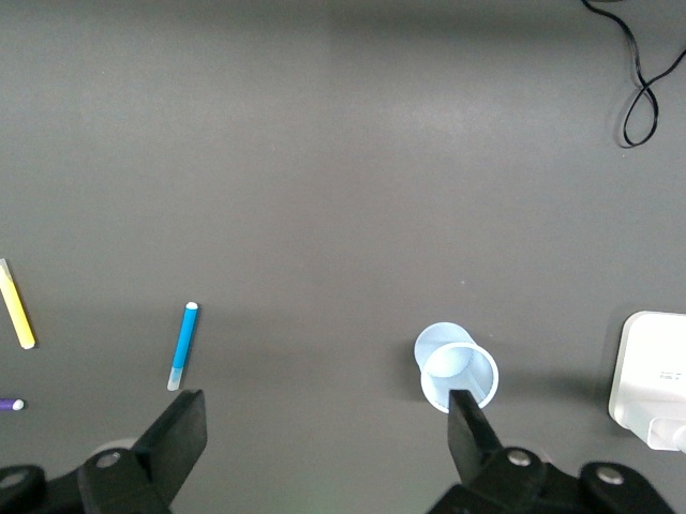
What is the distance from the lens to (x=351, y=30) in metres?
0.514

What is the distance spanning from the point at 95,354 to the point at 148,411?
112 millimetres

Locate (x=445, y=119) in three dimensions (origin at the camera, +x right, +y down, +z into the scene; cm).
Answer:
(12.7, -17.8, 52.8)

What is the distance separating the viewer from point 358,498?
621 mm

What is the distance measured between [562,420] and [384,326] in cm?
29.3

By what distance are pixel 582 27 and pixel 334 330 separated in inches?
19.58

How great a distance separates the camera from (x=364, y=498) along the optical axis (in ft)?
2.036

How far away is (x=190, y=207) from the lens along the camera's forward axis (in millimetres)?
556

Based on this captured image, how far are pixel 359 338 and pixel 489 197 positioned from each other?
25.8 cm

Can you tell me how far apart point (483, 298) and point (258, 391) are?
34.4cm

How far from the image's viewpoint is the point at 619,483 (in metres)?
0.092

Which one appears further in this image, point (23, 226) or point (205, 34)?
point (23, 226)

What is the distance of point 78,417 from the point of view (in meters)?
0.613

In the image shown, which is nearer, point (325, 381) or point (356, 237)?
point (356, 237)

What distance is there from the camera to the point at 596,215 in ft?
1.777

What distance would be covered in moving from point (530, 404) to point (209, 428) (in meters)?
0.467

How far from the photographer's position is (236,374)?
594 mm

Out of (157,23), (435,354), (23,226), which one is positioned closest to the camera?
(435,354)

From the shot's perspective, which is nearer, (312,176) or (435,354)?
(435,354)

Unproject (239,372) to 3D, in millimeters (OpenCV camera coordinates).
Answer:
(-152, 163, 593)

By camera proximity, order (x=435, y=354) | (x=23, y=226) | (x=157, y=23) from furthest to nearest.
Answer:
(x=23, y=226) → (x=157, y=23) → (x=435, y=354)

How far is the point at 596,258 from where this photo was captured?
0.551 m

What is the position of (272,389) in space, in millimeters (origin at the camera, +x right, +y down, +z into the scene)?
(-105, 188, 596)
